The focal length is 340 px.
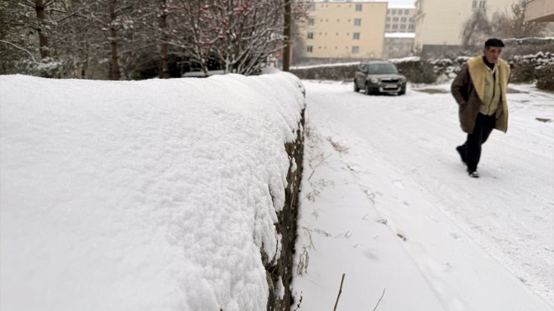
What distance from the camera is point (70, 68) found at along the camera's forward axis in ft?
31.5

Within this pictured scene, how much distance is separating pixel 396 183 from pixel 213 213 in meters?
4.06

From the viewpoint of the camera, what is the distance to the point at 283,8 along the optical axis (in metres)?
10.7

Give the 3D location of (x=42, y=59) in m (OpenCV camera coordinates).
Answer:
(-5.20, -2.14, 7.53)

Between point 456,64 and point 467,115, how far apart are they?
737 inches

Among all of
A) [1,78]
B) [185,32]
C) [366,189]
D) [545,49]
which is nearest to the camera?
[1,78]

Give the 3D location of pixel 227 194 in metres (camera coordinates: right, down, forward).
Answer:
(-0.16, 0.13, 1.09)

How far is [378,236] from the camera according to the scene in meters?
2.91

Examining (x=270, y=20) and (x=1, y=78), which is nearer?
(x=1, y=78)

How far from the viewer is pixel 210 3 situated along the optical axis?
8453mm

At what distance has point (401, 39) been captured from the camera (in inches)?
2665

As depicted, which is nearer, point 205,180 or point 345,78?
point 205,180

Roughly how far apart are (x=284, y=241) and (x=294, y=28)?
1749 cm

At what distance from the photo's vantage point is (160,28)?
977 cm

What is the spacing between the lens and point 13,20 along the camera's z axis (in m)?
7.31

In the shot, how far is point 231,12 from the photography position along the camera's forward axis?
26.6 feet

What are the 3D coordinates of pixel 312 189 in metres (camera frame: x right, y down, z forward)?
(0.40, 0.39, 3.84)

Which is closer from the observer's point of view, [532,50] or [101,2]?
[101,2]

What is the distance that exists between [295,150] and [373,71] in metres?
13.8

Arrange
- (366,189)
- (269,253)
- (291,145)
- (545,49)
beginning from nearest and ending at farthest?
(269,253), (291,145), (366,189), (545,49)

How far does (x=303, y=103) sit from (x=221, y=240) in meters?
5.69

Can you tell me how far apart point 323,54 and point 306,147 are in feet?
194

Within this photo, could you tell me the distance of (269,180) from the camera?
161cm
